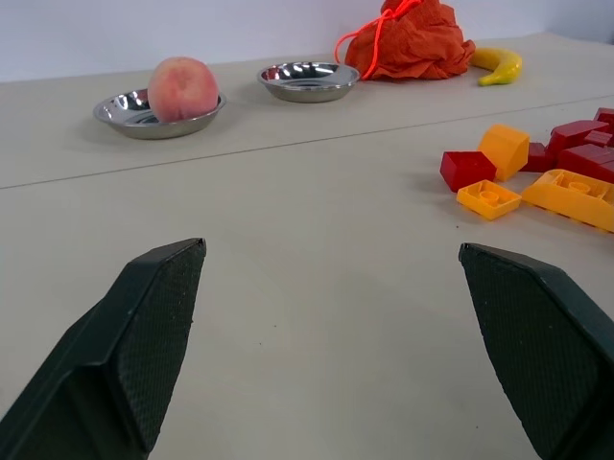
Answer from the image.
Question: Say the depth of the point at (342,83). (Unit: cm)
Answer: About 48.4 centimetres

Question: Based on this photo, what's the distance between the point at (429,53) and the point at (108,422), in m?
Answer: About 0.593 metres

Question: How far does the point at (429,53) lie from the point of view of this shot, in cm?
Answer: About 53.6 centimetres

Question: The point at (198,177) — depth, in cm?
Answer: About 33.3 centimetres

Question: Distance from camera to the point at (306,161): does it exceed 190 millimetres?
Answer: Yes

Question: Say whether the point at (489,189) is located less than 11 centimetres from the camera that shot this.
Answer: No

